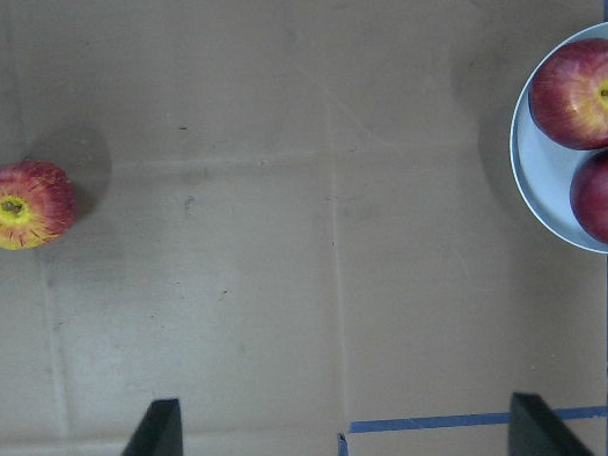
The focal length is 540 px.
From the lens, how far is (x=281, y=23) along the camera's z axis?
0.428 m

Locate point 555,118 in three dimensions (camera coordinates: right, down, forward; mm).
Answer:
(179, -78, 382)

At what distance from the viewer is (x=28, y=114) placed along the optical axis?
17.29 inches

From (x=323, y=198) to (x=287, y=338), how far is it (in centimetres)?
12.5

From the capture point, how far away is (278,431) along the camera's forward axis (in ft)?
1.569

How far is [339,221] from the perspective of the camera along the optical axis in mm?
451

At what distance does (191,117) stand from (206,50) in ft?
0.181

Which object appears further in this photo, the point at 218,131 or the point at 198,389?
the point at 198,389

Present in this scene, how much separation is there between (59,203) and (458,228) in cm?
31.6

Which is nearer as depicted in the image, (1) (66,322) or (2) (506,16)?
(2) (506,16)

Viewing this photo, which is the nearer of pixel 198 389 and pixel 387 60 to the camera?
pixel 387 60

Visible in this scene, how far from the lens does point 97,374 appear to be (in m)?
0.470

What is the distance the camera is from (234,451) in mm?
481

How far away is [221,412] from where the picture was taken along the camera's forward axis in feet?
1.561

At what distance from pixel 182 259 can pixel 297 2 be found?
0.231 metres

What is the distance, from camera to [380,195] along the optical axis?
44.7 centimetres

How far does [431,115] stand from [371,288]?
15.3 cm

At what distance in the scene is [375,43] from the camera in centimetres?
42.9

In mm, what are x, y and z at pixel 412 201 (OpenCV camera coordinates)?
(91, -22, 448)

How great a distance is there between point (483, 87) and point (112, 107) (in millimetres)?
303

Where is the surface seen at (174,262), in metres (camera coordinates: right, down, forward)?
(-0.110, 0.029, 0.456)
